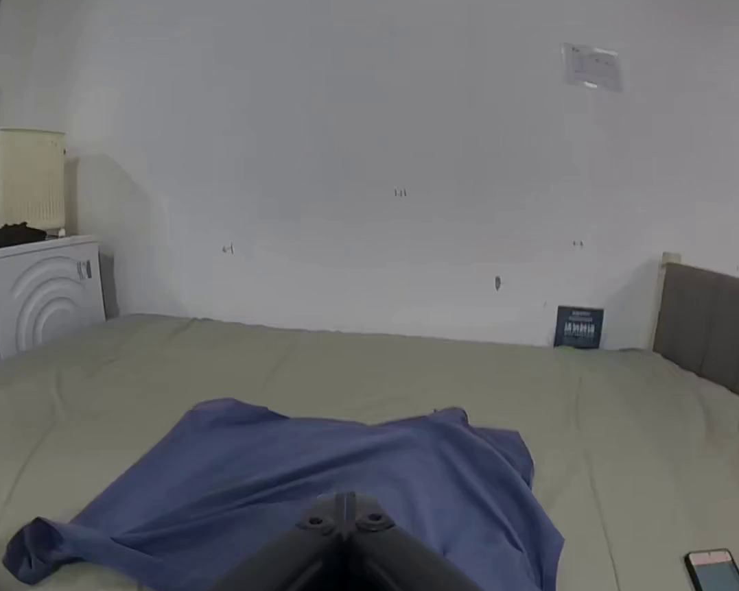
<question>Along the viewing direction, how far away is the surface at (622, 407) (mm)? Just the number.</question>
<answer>691</answer>
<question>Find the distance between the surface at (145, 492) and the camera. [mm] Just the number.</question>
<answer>407</answer>
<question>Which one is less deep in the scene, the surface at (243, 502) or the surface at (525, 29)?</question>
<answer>surface at (243, 502)</answer>
